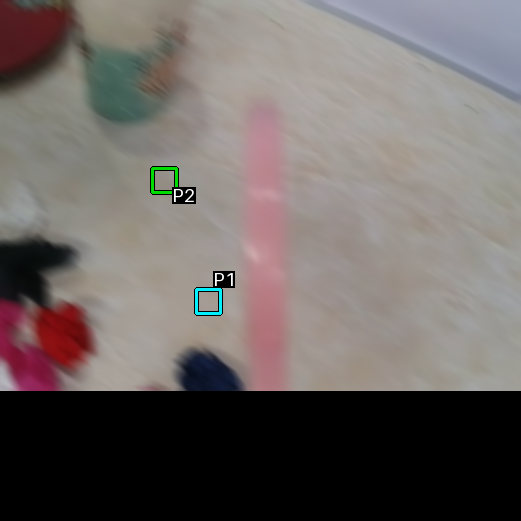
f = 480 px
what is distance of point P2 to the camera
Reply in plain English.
Approximately 37.5 cm.

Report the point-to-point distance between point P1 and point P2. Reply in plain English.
Around 10.3 cm.

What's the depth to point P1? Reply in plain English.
Maybe 33.3 cm.

